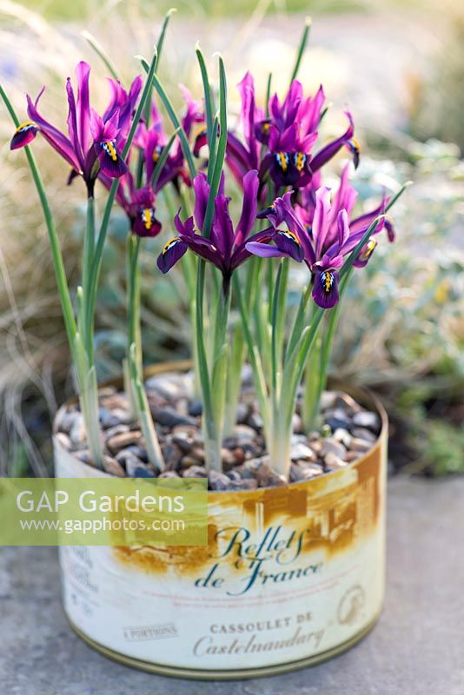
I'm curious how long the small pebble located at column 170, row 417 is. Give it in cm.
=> 2.3
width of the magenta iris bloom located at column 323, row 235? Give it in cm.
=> 6.1
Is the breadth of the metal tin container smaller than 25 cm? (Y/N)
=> Y.
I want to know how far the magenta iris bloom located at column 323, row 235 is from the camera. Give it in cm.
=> 65.2
